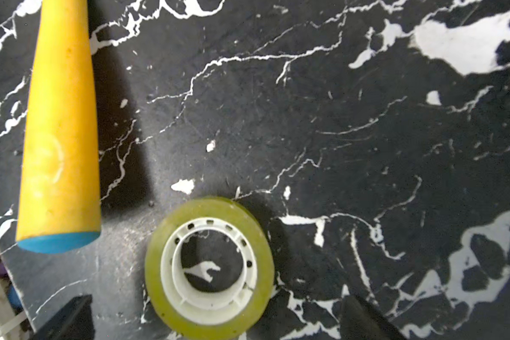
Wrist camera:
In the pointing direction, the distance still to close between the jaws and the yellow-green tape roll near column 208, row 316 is 0.7 centimeters.
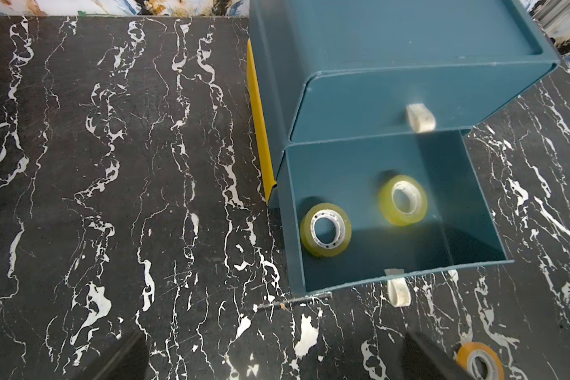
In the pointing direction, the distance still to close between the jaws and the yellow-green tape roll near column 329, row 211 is 17.6 centimeters.
